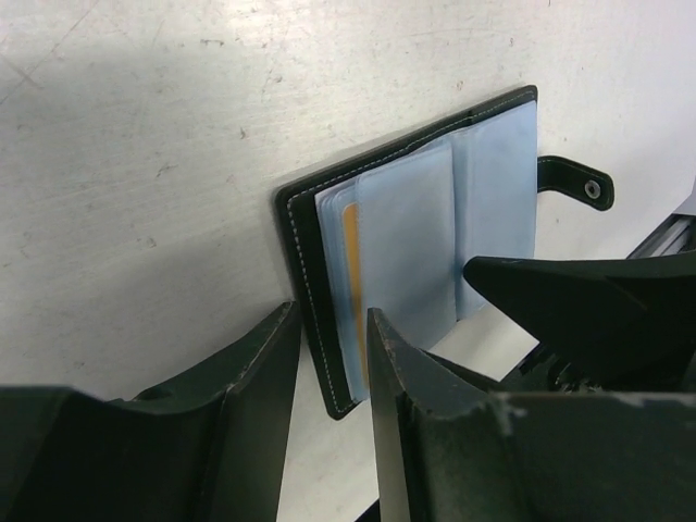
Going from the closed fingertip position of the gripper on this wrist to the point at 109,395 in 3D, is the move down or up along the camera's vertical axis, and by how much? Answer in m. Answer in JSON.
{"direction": "down", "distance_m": 0.019}

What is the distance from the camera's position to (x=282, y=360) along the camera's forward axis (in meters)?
0.108

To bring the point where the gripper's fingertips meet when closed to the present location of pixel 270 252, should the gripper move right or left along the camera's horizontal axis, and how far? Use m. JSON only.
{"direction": "left", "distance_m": 0.020}

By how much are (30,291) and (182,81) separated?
0.063 metres

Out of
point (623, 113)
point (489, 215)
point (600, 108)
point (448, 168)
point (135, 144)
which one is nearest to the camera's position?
point (135, 144)

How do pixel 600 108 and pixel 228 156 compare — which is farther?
pixel 600 108

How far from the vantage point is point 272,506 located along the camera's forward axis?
0.099 m

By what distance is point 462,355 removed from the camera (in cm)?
24.4

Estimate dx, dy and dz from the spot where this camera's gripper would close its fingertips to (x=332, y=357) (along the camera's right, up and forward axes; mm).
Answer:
(0, -18, 17)

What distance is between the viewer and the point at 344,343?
167mm

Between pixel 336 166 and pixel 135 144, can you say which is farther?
pixel 336 166

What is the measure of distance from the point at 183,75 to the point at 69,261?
0.055 meters

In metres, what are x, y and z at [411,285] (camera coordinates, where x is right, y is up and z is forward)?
(0.028, -0.008, 0.180)

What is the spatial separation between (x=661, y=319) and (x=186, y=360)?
163mm

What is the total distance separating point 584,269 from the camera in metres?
0.166

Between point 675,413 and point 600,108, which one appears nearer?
point 675,413

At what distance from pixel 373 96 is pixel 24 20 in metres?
0.101

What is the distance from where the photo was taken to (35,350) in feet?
0.336

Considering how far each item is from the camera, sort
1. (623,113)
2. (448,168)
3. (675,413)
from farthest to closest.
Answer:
(623,113), (448,168), (675,413)

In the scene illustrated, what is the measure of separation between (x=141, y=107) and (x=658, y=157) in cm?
45.6

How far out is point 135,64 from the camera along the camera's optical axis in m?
0.101

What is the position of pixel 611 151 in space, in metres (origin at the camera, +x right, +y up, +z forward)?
(0.199, 0.085, 0.316)

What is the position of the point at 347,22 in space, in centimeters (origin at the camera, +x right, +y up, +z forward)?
(0.1, 7.9, 13.7)

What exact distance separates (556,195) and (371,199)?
176 mm

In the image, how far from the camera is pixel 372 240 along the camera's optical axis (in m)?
0.157

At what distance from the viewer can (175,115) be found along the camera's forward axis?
4.34 inches

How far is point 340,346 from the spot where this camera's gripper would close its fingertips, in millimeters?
23
